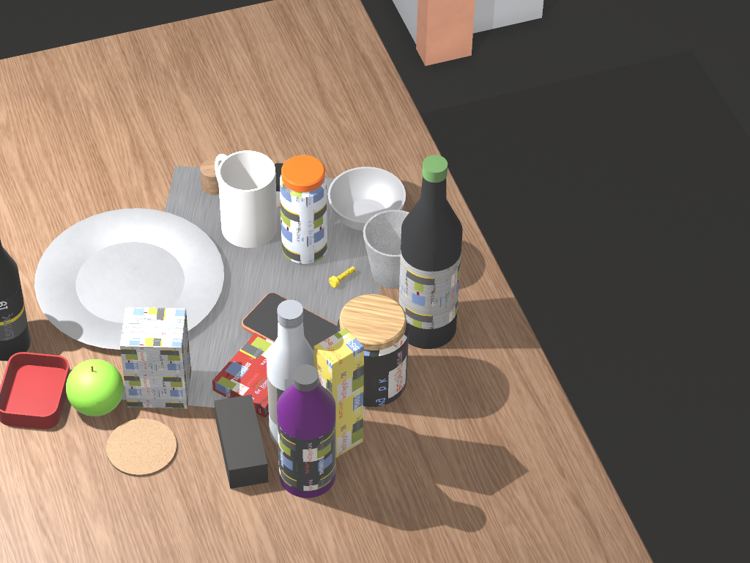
Operator: Estimate the distance that separates the coaster @ <141, 447> and the point at <134, 383>. Report lengths in feet. Digits only.
Robot: 0.3
Operator: Which one's further back, the mug @ <247, 198> or the point at <650, 306>?
Robot: point at <650, 306>
Operator: Is the box @ <343, 385> at less than 10 feet from the camera? Return a boolean.
Robot: True
Operator: How far off is the box @ <343, 385> from the point at <139, 381>? Report lengths in feet. Digits only.
Robot: 0.9
Operator: What's the camera depth reading for the point at <134, 383>? Report lengths in feet. Digits only.
Robot: 8.3
